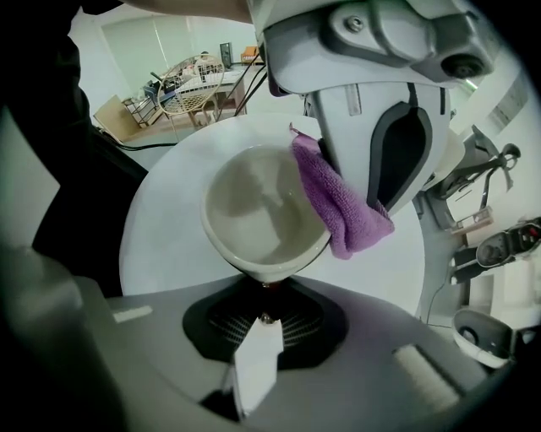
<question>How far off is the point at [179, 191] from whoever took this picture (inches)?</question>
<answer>Around 6.4 in.</answer>
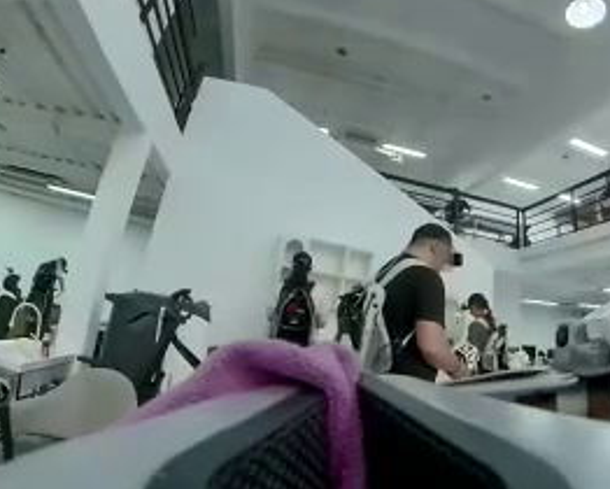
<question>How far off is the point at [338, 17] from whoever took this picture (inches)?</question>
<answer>Around 208.6 in.</answer>
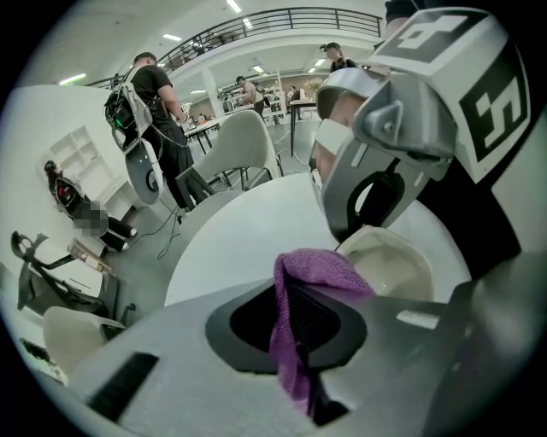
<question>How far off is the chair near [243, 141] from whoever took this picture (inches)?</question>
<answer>Around 22.3 in.</answer>
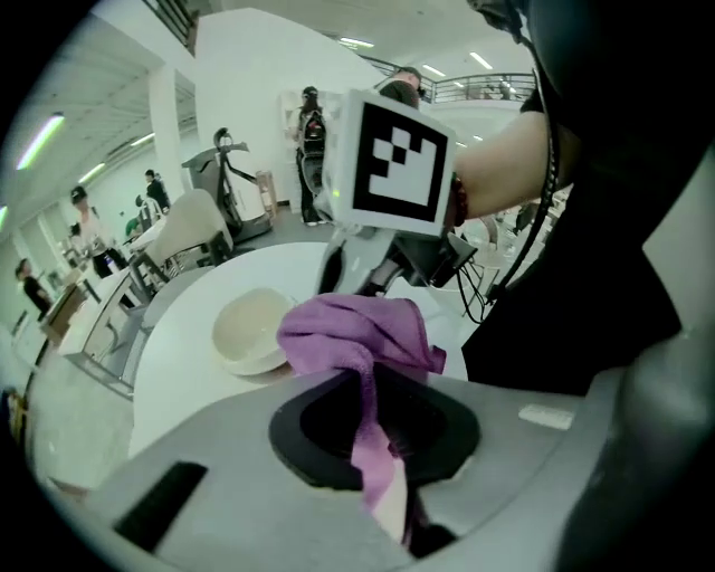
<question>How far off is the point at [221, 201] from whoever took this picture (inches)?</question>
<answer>Around 39.1 in.</answer>
